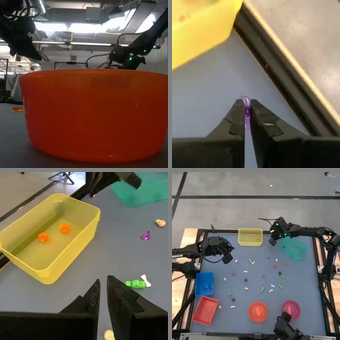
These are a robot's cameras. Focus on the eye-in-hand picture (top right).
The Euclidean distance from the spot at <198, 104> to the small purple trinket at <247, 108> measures 3.0 inches.
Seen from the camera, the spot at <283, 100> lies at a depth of 6.5 inches.
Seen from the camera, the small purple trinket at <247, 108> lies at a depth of 3.7 inches.
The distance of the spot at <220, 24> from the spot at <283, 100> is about 3.8 inches.
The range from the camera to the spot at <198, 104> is 5.8 inches.
